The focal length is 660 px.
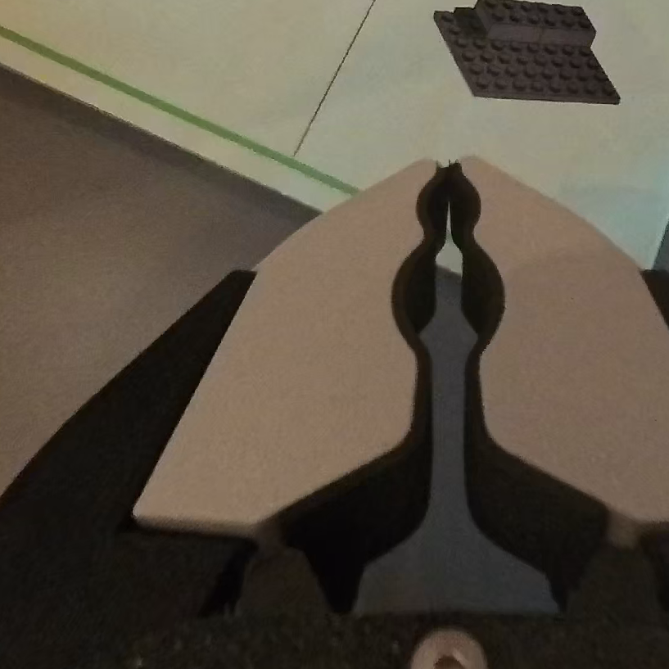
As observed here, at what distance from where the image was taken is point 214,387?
84 mm

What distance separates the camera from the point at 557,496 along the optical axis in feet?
0.222

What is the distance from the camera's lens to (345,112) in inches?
6.67

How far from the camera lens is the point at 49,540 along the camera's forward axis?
0.238 feet

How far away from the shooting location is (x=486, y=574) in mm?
169

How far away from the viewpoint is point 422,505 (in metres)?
0.081

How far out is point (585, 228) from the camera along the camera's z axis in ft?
0.323
